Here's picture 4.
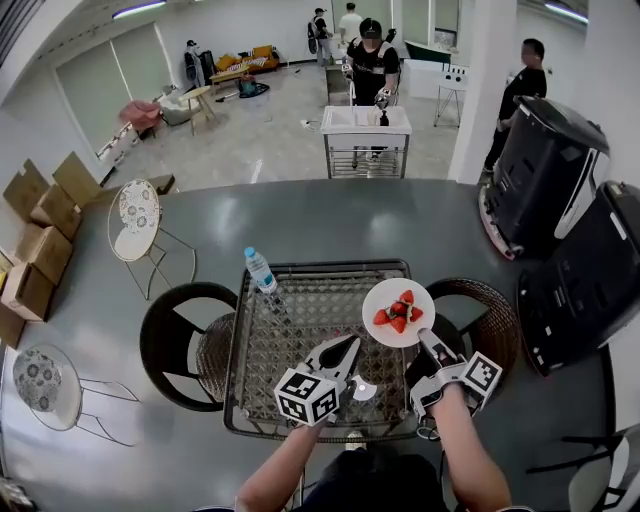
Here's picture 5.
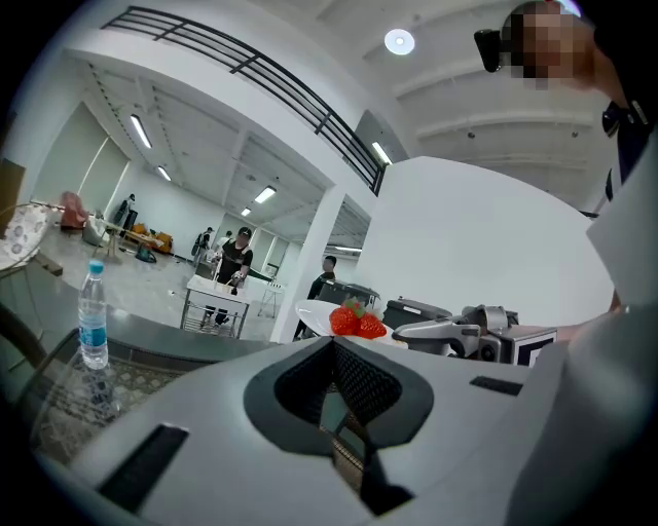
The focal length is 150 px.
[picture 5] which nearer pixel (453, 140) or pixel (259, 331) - pixel (259, 331)
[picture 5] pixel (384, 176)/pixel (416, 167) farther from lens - pixel (384, 176)
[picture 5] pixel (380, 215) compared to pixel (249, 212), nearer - pixel (380, 215)
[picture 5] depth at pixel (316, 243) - 2.0 metres
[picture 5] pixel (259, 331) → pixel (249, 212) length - 3.8 metres
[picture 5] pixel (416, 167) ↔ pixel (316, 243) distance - 2.2 metres
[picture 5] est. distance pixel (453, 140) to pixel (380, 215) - 3.7 metres
